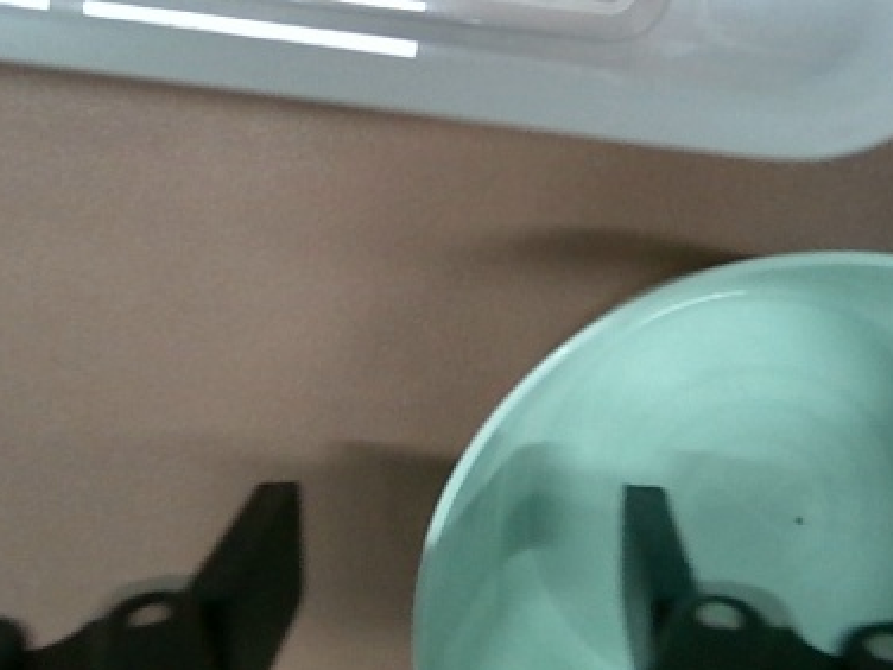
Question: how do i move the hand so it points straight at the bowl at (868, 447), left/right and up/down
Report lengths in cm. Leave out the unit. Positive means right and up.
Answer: +8, +2

